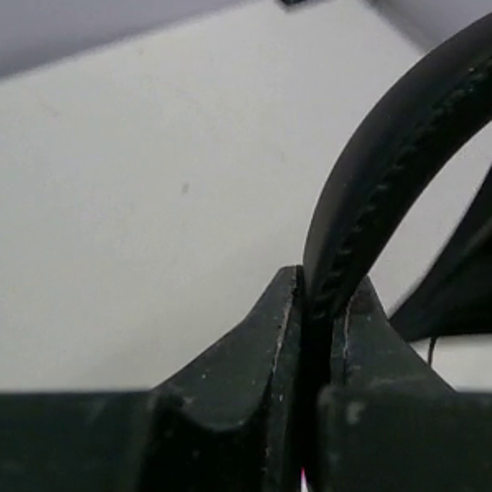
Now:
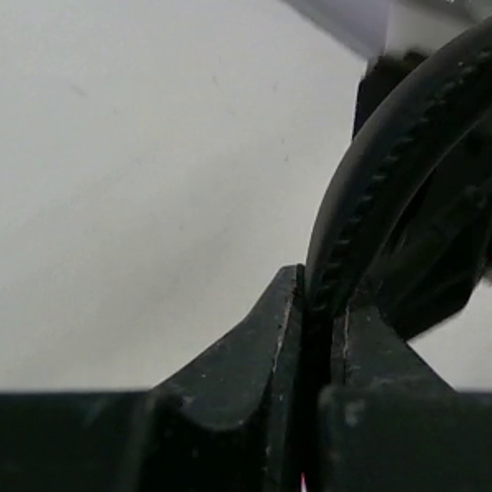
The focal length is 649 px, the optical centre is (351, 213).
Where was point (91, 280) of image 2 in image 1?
hidden
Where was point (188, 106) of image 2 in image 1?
hidden
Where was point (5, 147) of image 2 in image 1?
[223, 194]
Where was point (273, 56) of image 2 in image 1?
hidden
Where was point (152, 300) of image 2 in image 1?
hidden
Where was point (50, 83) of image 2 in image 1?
[260, 145]
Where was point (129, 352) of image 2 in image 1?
hidden
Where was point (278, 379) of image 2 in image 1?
on the gripper
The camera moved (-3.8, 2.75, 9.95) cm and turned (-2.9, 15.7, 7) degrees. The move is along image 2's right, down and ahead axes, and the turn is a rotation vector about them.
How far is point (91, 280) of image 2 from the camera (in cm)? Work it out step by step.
Same point in image 1: hidden, so can't triangulate
Depth: about 45.7 cm
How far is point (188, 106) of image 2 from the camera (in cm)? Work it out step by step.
Same point in image 1: hidden, so can't triangulate
Depth: about 58.9 cm
